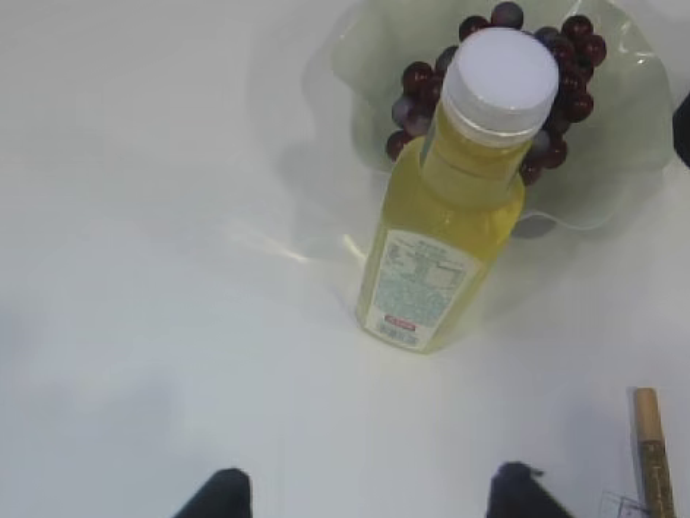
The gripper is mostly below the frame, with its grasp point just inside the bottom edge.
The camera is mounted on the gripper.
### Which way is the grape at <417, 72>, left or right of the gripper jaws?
Easy: right.

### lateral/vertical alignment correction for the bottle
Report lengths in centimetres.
Correction is 3.7 centimeters to the right and 1.6 centimeters up.

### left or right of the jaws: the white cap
I'd say right.

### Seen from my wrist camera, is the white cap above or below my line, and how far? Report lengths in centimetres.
Jog 6.2 centimeters up.

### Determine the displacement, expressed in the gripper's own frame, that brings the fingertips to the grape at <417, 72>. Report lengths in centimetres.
In the end effector's own frame, reaching the grape at <417, 72> takes a move of 2.9 centimeters to the right, 6.1 centimeters up and 33.4 centimeters forward.

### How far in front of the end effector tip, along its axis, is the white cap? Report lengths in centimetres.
Roughly 17.2 centimeters ahead of the tips.

